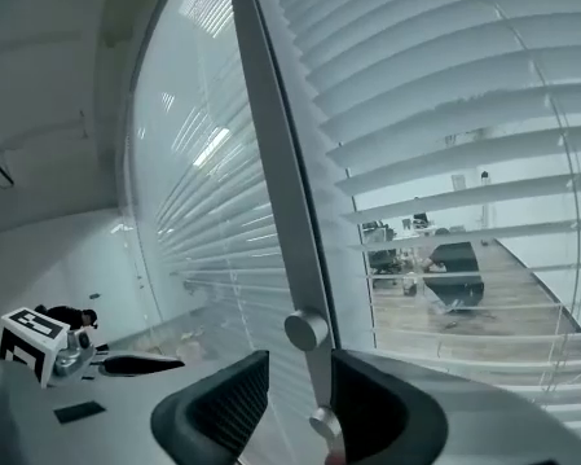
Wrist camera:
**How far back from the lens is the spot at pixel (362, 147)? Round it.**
Approx. 16 centimeters

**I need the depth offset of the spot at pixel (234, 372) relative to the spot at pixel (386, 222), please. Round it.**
Approx. -9 centimeters

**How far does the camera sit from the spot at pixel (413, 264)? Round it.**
Approx. 14 centimeters

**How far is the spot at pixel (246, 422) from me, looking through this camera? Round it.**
Approx. 7 centimeters

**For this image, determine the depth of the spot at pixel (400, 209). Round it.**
Approx. 14 centimeters

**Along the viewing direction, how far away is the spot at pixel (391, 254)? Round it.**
Approx. 15 centimeters

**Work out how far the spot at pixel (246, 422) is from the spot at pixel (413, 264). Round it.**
Approx. 16 centimeters

